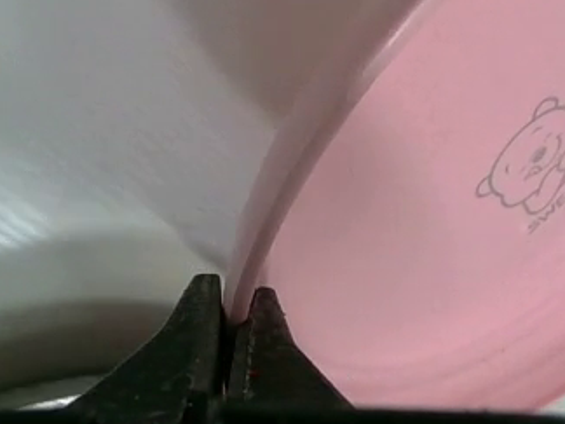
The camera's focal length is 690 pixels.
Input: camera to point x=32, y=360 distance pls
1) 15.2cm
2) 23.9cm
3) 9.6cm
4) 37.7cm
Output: 2) 23.9cm
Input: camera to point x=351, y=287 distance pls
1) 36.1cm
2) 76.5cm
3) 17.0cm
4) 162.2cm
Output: 3) 17.0cm
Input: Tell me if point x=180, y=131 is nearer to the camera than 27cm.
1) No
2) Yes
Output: 2) Yes
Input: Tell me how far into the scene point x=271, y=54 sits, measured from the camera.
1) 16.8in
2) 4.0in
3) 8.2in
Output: 3) 8.2in
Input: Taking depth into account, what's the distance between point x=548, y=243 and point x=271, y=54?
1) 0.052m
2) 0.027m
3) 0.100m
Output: 3) 0.100m
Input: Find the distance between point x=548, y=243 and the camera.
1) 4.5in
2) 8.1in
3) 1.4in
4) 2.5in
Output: 2) 8.1in
